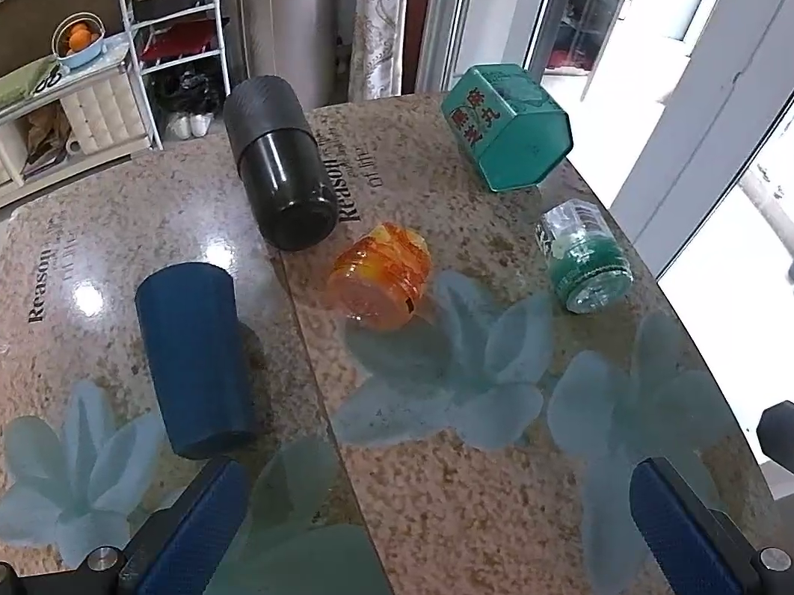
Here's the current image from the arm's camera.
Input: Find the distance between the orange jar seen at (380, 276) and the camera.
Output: Depth: 29.3 centimetres.
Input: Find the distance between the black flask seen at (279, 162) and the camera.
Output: Depth: 32.8 centimetres.
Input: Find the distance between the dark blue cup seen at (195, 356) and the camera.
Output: Depth: 24.8 centimetres.
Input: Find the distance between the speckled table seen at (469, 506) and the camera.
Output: Depth: 29.2 centimetres.
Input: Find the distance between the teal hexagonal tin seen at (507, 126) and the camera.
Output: Depth: 36.3 centimetres.
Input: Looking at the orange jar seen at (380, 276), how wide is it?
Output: It measures about 6.4 centimetres.
